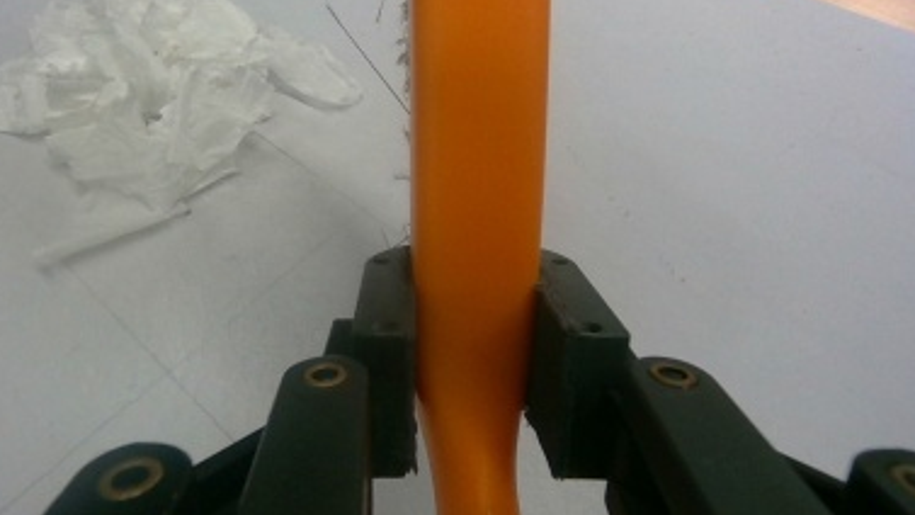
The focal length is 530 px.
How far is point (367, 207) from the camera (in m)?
0.21
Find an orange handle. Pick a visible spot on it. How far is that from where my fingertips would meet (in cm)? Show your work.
Where the fingertips would meet: pixel (460, 292), depth ~ 11.2 cm
Orange handle: pixel (479, 10), depth ~ 8.1 cm
Forward = object depth - fingertip depth = 8.1 - 11.2 = -3.1 cm
Right of the fingertips ~ 0.0 cm
Down from the fingertips ~ -4.5 cm
Straight-line distance = sqrt(forward**2 + right**2 + down**2) = sqrt((-3.1)**2 + 0.0**2 + (-4.5)**2) = 5.5 cm
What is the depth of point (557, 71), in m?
0.27
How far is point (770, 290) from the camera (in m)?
0.20
